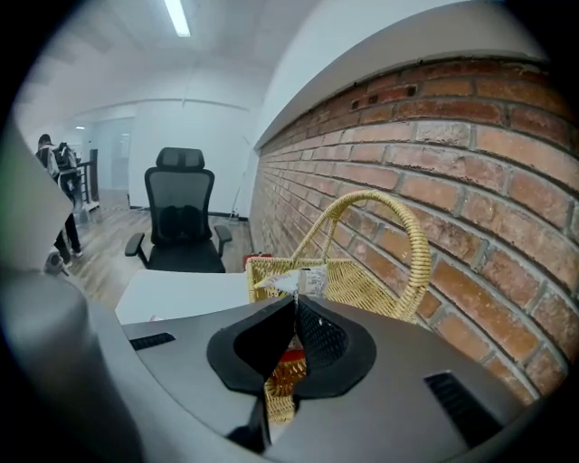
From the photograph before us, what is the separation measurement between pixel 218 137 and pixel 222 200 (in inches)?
44.74

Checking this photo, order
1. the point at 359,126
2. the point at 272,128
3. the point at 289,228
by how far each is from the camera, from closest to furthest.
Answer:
the point at 359,126
the point at 289,228
the point at 272,128

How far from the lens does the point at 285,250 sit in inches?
29.18

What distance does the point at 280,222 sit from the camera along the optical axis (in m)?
0.840

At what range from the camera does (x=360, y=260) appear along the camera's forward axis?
1.012ft

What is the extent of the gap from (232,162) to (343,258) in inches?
101.52

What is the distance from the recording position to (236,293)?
35.5cm

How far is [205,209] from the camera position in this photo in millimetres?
961

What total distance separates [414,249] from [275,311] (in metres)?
0.101

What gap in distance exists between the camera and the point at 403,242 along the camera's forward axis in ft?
0.722

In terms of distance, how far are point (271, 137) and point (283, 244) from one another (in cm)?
117.3

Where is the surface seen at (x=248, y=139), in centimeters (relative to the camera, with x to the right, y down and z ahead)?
(-86.8, -162.2, 210.4)

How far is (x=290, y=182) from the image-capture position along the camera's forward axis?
75.0 centimetres

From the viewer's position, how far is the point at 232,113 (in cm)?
180.7

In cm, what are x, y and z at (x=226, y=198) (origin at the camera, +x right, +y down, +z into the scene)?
(-134.1, -61.2, 240.4)

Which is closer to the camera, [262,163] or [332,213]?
[332,213]

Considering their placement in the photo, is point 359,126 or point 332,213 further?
point 359,126

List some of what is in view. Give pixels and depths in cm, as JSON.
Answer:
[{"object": "small silvery packet", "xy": [295, 280], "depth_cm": 11.7}]
